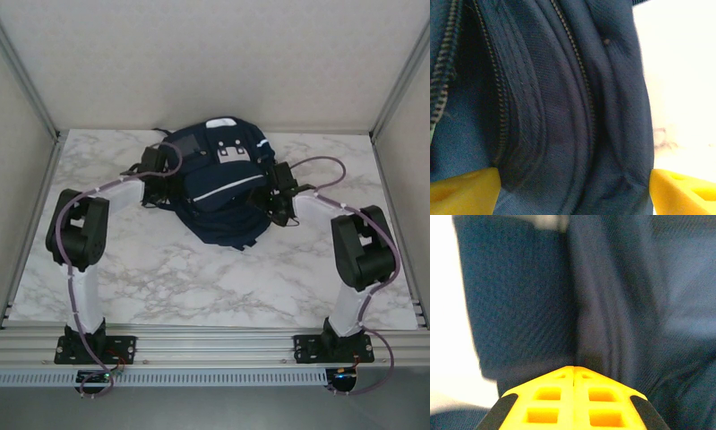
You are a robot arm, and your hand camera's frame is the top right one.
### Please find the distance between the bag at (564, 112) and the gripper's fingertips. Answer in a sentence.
The bag at (564, 112) lies roughly 35 mm from the fingertips.

